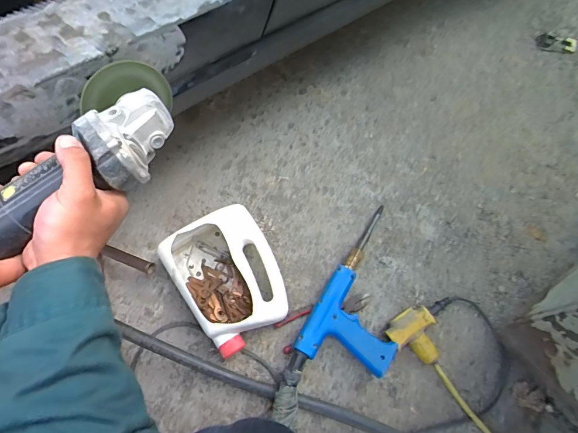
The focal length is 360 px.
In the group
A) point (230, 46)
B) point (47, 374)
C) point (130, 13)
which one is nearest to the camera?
point (47, 374)

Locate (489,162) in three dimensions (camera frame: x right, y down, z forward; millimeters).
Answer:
(437, -116, 791)

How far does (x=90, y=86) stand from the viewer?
366mm

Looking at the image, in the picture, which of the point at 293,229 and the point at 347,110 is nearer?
the point at 293,229

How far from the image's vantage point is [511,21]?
3.072ft

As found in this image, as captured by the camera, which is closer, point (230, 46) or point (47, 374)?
point (47, 374)

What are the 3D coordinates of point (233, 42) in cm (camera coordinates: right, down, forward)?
(-7.2, -22.8, 47.6)

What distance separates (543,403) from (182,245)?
2.268ft

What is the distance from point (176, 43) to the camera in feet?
1.347

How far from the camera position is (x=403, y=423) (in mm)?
609

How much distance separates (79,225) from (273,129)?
572mm

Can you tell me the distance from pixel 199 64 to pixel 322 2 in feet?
0.665

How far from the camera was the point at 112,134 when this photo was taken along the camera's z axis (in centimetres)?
33.9

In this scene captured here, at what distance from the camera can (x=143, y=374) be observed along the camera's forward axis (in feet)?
2.115

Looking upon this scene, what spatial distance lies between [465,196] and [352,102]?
33.0cm

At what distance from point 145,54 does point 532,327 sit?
23.78 inches

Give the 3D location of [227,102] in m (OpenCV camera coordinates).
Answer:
(-0.147, -0.273, 0.872)

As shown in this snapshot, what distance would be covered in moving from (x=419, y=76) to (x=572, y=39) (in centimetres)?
38.3

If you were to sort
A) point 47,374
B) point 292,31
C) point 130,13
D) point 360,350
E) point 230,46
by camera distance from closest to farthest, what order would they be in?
point 47,374
point 130,13
point 230,46
point 292,31
point 360,350

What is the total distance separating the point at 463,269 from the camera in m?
0.696

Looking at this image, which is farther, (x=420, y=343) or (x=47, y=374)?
(x=420, y=343)

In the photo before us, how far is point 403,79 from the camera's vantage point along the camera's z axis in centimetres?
88.9

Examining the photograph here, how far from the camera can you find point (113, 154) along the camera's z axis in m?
0.338
